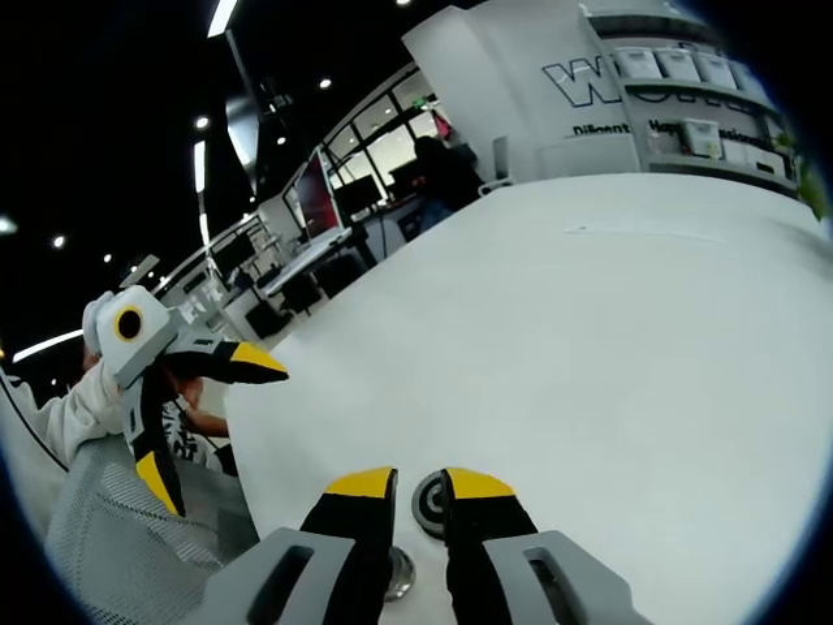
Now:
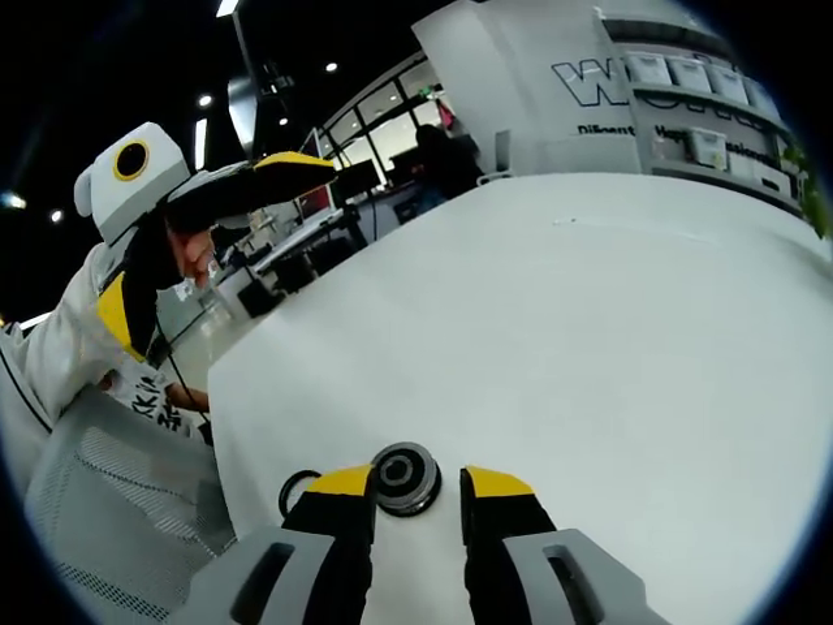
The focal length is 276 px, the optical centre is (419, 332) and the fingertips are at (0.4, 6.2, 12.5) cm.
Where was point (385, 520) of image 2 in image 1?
[424, 542]
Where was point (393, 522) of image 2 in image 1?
[431, 543]
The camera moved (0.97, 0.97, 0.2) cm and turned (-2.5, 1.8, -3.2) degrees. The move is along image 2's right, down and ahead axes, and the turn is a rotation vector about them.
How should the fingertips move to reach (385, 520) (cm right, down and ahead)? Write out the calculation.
In image 1: (424, 542)
Lens distortion: too large to triangulate
Depth: about 13.5 cm
Right of the camera: about -2.0 cm
Down from the camera: about 11.1 cm
Offset = (right, down, depth) - fingertips = (-2.0, 11.1, 13.5) - (0.4, 6.2, 12.5) = (-2.4, 4.9, 1.0) cm
Between the fingers? no
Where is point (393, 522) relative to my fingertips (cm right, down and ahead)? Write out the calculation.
In image 1: (431, 543)
Lens distortion: too large to triangulate
Depth: about 13.2 cm
Right of the camera: about -1.5 cm
Down from the camera: about 11.1 cm
Offset = (right, down, depth) - fingertips = (-1.5, 11.1, 13.2) - (0.4, 6.2, 12.5) = (-1.9, 4.9, 0.7) cm
Between the fingers? no
